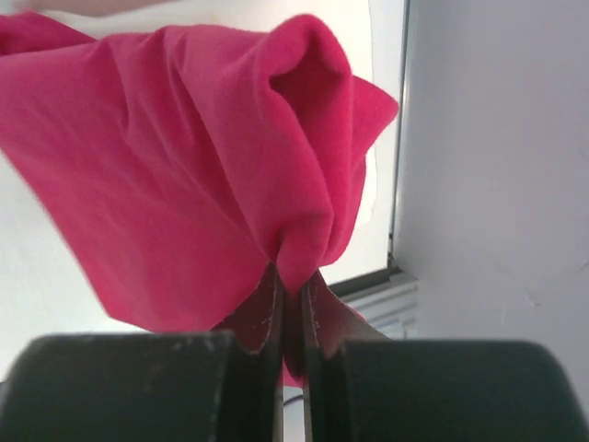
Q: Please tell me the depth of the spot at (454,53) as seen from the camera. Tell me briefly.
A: Close to 387 mm.
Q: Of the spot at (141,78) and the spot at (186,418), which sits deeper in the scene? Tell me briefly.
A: It's the spot at (141,78).
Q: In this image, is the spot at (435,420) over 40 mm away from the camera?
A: No
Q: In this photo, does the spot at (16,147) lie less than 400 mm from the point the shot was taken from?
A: Yes
